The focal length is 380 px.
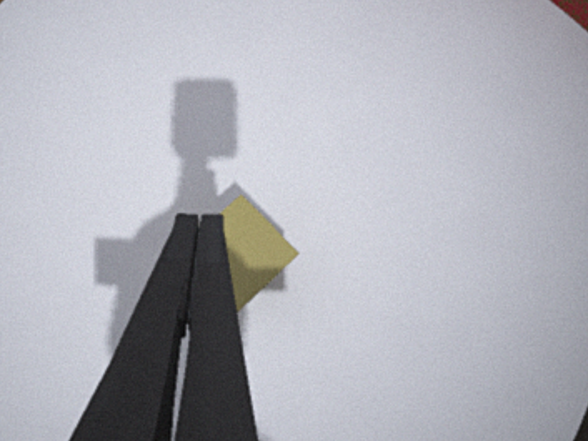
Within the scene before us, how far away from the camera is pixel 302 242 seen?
21.2 cm

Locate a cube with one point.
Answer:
(254, 250)

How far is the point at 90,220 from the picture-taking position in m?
0.195

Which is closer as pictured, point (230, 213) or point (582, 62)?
point (230, 213)

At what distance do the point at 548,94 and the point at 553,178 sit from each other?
8.4 centimetres

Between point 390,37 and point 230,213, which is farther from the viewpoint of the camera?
point 390,37

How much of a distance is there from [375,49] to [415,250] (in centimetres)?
14.5

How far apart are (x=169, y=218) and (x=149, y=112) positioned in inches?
2.77

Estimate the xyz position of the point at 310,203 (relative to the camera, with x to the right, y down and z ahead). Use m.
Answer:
(0.010, -0.009, 0.218)

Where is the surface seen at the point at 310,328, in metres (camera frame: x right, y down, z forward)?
(0.010, 0.059, 0.202)

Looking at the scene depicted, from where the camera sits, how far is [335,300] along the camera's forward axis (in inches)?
8.18

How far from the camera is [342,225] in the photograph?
218 mm

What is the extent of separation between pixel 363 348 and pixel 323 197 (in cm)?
9.0

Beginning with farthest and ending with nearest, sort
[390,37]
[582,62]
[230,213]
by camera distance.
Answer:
[582,62]
[390,37]
[230,213]

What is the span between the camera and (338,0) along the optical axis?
10.30 inches

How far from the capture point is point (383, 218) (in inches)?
8.80

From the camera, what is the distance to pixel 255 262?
16.7 centimetres

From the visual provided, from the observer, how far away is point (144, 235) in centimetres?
19.8
